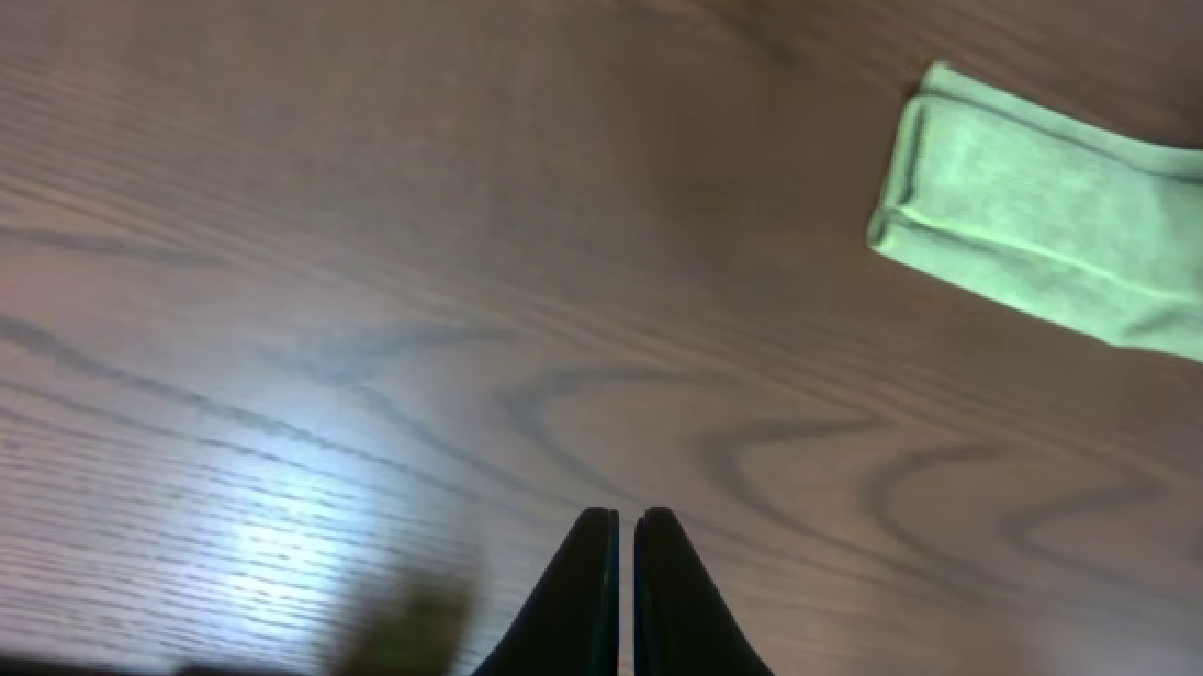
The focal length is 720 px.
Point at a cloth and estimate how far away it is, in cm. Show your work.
Location: (1147, 242)
Edge pixels: (1086, 332), (1137, 141)
Apparent size = sqrt((1137 - 1086)^2 + (332 - 141)^2) = 198 px
Actual size: about 12.5 cm
Distance = focal length * actual size / apparent size = 720 * 12.5 / 198 = 45.5 cm
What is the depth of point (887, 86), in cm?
41.2
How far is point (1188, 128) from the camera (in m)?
0.45
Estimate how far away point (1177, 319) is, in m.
0.45
